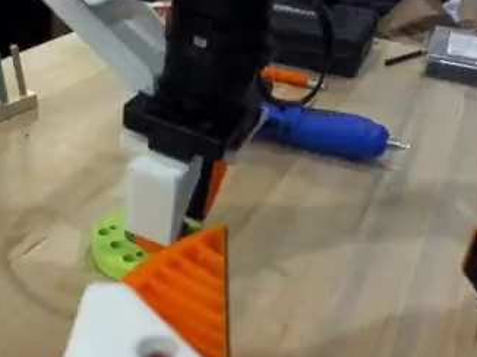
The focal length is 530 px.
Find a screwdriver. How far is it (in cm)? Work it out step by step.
Position in the image: (348, 136)
Endpoints: (331, 154), (338, 113)
Apparent size = √((338 - 331)² + (154 - 113)²) = 42 px
True size ≈ 4.5 cm
Distance = focal length · true size / apparent size = 530 · 4.5 / 42 = 56.8 cm
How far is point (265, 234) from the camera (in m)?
0.466
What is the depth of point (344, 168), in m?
0.565
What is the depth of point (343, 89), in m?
0.739
